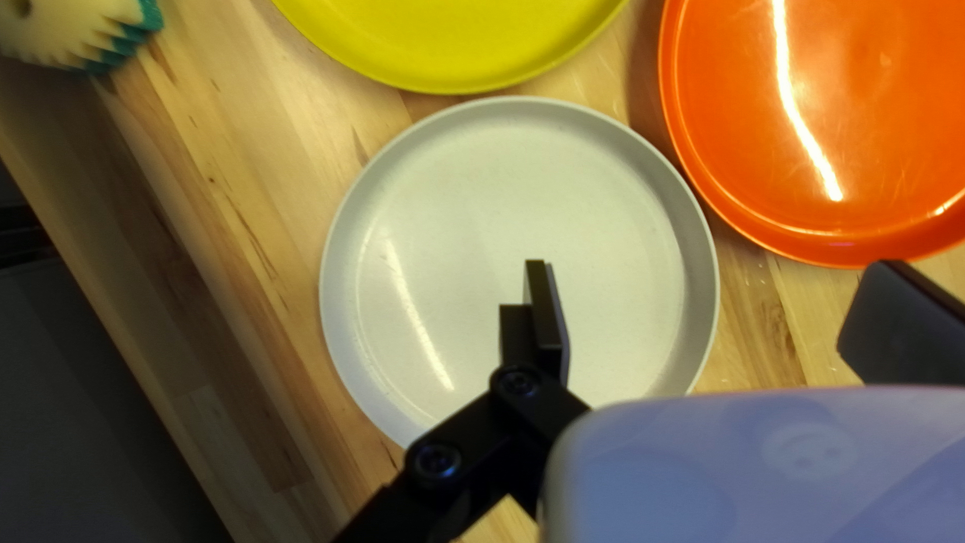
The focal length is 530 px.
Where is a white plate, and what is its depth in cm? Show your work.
Pixel: (453, 232)
Edge pixels: (319, 296), (707, 223)
Size in the image = sqrt((707 - 319)**2 + (296 - 223)**2) = 395 px
True size ~ 24.5 cm
Depth = focal length * true size / size in the image = 530 * 24.5 / 395 = 32.9 cm
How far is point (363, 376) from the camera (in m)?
0.365
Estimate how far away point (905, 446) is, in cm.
6.9
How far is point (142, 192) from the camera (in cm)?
35.2
